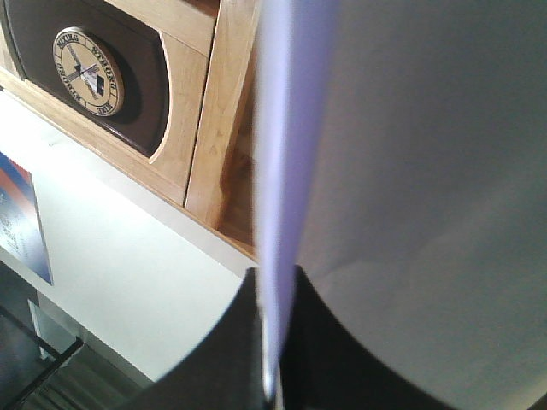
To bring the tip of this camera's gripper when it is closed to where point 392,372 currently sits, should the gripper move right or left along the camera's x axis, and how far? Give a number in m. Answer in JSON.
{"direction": "right", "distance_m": 0.019}

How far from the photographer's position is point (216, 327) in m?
0.085

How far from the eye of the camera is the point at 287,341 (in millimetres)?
91

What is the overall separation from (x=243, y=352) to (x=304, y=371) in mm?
11

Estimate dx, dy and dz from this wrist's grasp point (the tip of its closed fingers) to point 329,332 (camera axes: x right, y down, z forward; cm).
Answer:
(1.1, -0.2, -3.8)

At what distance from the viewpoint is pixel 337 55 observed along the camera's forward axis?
0.332 metres

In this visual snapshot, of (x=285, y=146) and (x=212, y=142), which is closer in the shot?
(x=285, y=146)

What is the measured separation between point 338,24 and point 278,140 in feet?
0.487

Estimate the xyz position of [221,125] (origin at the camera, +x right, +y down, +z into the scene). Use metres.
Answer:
(-0.073, -0.093, 0.601)

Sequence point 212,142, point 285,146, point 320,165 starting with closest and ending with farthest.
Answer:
1. point 285,146
2. point 320,165
3. point 212,142

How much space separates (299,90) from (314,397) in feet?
0.600

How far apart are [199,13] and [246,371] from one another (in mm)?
492

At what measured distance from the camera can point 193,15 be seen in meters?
0.502

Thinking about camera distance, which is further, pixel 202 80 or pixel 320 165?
pixel 202 80

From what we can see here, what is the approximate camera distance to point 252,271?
0.352 ft

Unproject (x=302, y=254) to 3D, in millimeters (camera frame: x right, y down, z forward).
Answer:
(40, 87, 576)

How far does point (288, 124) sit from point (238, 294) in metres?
0.133

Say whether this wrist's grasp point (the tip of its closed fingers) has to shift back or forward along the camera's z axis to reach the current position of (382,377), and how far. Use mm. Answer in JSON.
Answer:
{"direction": "back", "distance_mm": 53}

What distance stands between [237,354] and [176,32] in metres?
0.523

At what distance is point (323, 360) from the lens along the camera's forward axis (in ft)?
0.237

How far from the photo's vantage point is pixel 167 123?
2.181ft

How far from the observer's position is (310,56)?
255mm

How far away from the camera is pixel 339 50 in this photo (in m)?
0.328

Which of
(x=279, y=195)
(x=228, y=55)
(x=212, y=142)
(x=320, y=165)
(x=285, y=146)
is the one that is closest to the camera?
(x=279, y=195)

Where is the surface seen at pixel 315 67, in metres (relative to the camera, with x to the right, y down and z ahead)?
(0.028, -0.082, 0.282)

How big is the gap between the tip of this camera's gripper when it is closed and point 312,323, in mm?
36

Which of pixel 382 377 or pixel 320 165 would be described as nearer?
pixel 382 377
